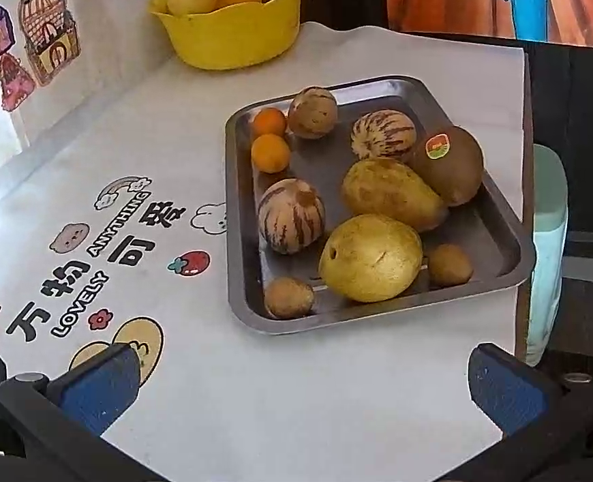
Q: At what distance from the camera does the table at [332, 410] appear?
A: The depth is 267 mm.
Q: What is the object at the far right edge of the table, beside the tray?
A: It is a pale green, rounded object standing next to the table, partly hidden by its edge.
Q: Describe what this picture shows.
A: A metal tray of assorted fruit sits on a white table covering printed with cartoons and writing, with a yellow container behind it and two gripper fingers at the bottom.
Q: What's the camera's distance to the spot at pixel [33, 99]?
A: It's about 476 mm away.
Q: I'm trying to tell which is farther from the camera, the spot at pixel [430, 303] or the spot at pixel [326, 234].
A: That would be the spot at pixel [326, 234].
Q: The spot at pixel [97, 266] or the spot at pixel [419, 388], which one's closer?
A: The spot at pixel [419, 388], I think.
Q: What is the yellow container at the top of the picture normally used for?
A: Holding fruit or other small items.
